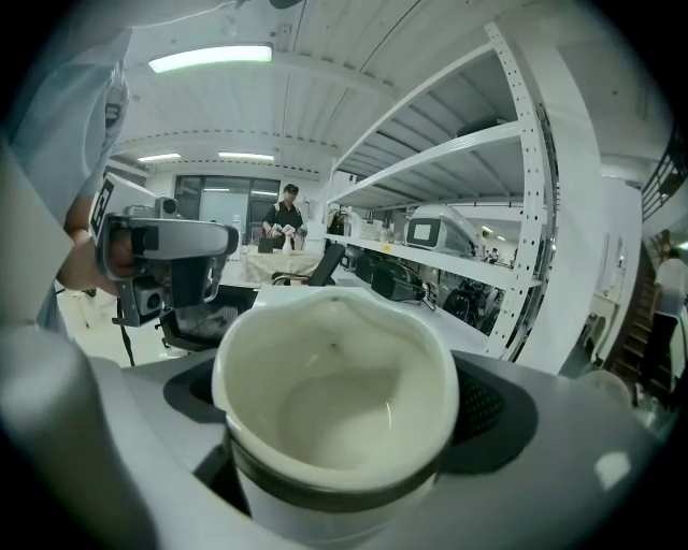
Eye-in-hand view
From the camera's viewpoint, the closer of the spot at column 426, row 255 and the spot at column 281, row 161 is the spot at column 426, row 255.
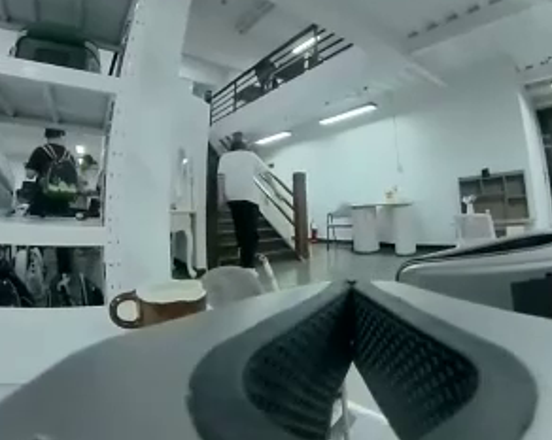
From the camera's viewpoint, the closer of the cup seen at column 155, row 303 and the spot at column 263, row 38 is the cup seen at column 155, row 303.
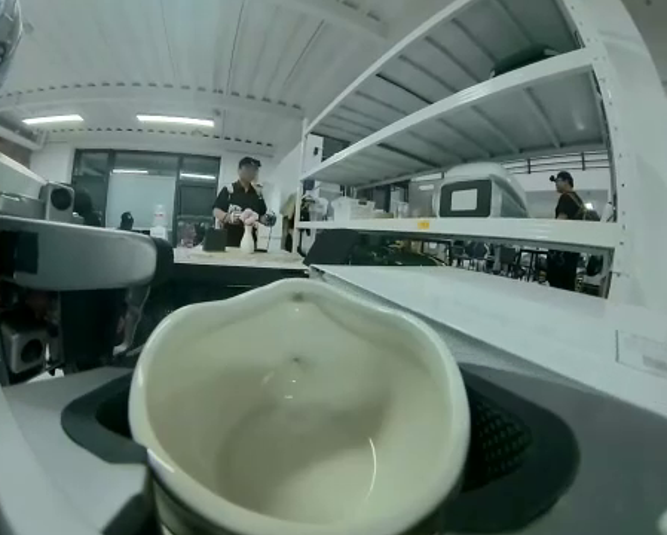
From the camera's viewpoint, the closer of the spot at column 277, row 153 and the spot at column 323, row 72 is the spot at column 323, row 72.
